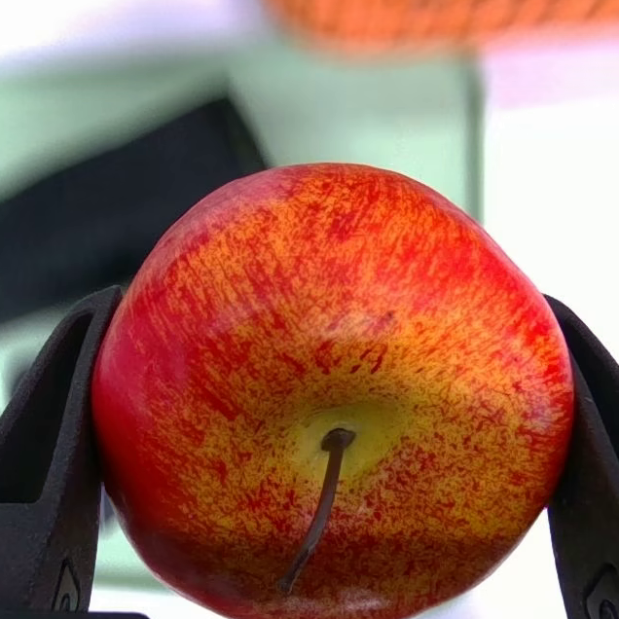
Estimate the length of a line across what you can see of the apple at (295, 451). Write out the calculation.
True size ≈ 7.0 cm
Opposite edges: (189, 599), (466, 215)
Apparent size = √((466 - 189)² + (599 - 215)²) = 473 px
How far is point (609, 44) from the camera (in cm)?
26.9
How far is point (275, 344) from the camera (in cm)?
7.8
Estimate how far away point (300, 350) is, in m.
0.078
